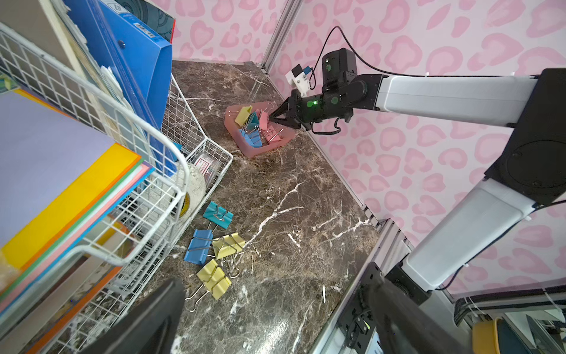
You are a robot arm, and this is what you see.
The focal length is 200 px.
**The marble, left or right of the fingertips, and how much, in inches? Use signs: + is right.**
2.6

**Tool tip moves 20 inches along its heading. Still short of the blue binder clip @ (199, 246) afterwards? Write 1 for yes and 0 for no.**
0

**How far should the end effector advance along its axis to be level with the marble, in inches?**
12.4

**Operator question: is the blue binder clip @ (199, 246) to the gripper's left in this view? Write 1 for yes and 0 for no.**
1

